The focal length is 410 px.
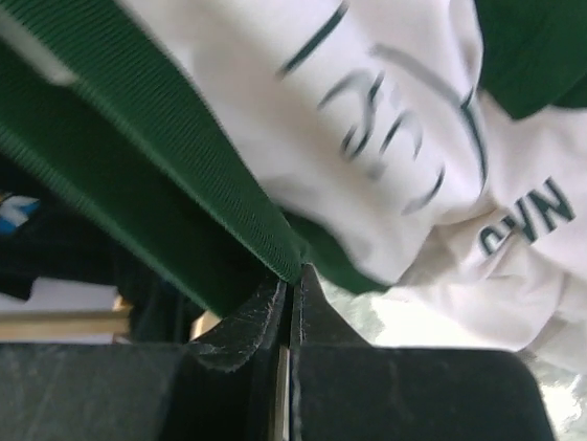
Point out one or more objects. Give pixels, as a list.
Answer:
- white printed fabric (384, 101)

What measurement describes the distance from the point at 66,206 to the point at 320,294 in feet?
1.18

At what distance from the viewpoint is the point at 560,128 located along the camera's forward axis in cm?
19.0

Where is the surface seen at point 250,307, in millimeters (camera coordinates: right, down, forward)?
(-10, 21, 101)

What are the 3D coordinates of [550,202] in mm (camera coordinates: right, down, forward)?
(128, -9, 199)

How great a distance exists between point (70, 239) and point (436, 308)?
36.8 centimetres

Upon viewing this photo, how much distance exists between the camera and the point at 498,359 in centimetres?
3.3

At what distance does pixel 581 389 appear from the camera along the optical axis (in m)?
0.24

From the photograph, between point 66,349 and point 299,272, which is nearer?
point 66,349

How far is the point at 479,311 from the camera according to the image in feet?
0.94

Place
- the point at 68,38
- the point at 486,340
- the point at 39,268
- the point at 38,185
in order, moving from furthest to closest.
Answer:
the point at 39,268 → the point at 38,185 → the point at 486,340 → the point at 68,38

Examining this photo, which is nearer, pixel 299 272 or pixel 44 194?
pixel 299 272

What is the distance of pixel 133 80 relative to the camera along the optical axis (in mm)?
84

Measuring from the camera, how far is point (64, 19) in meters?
0.07

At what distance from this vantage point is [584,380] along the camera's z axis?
24.2 cm

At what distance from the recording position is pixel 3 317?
0.42 m

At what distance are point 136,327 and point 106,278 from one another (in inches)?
3.24

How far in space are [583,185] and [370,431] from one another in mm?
214
